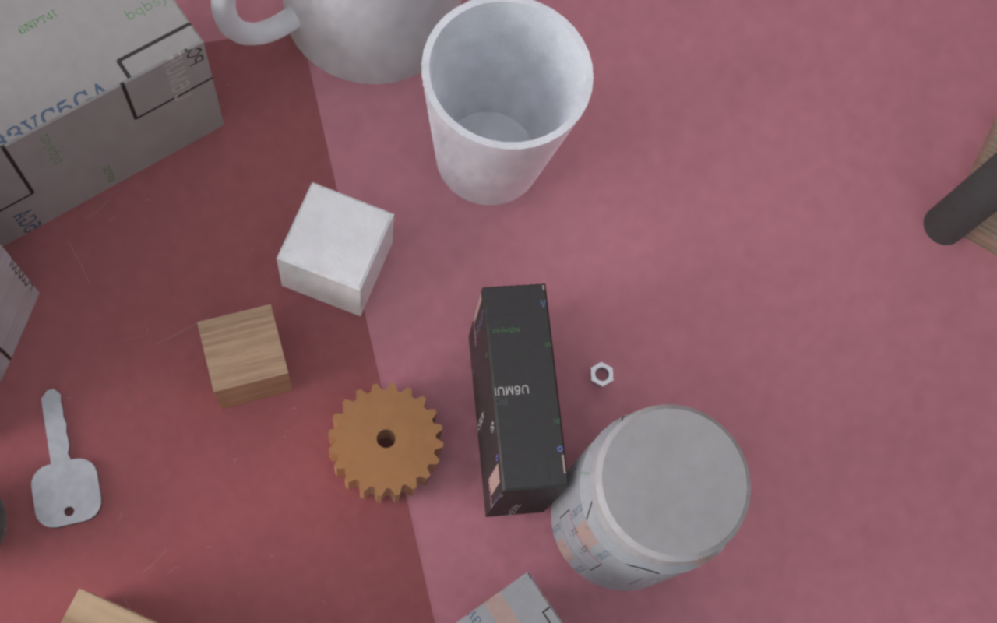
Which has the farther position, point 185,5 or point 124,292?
point 185,5

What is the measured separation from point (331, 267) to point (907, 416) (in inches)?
10.42

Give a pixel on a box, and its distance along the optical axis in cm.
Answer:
[516, 401], 45.4 cm

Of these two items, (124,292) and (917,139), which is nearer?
(124,292)

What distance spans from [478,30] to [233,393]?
182 mm

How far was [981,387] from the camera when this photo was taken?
55.0 cm

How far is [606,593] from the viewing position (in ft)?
1.652

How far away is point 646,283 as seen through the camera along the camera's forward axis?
21.57 inches

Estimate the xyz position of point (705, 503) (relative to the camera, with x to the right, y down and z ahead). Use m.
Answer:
(0.072, 0.067, 0.420)

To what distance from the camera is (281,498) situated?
501 mm

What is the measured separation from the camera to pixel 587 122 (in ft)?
1.868

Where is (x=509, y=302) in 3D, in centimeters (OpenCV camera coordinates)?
(0.4, -0.3, 46.5)

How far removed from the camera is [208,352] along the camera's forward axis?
48.6cm

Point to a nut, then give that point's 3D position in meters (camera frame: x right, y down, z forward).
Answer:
(604, 368), at (0.046, 0.025, 0.529)

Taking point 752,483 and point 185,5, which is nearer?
point 752,483

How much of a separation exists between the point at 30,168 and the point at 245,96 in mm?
110

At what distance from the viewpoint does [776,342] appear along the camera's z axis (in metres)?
0.546

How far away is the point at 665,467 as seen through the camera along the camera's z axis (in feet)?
1.387

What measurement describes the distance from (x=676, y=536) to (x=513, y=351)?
0.095 metres
